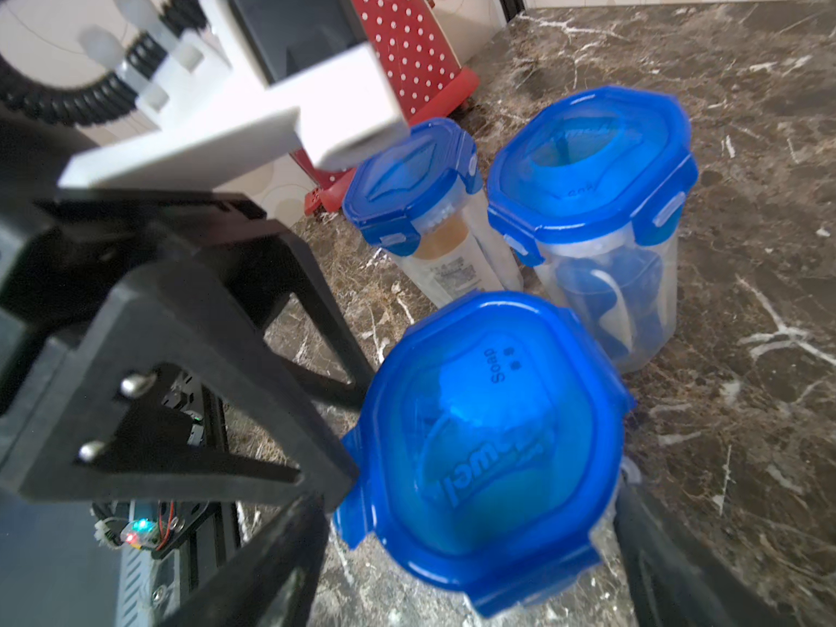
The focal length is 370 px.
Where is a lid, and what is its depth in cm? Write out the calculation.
Location: (484, 441)
Endpoints: (371, 384), (608, 503)
Size in the image = sqrt((608 - 371)**2 + (503 - 384)**2) = 265 px
Real size ~ 8.4 cm
Depth = focal length * real size / size in the image = 370 * 8.4 / 265 = 11.7 cm
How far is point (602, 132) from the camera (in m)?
0.16
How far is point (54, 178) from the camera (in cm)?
9.5
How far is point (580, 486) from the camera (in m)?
0.09
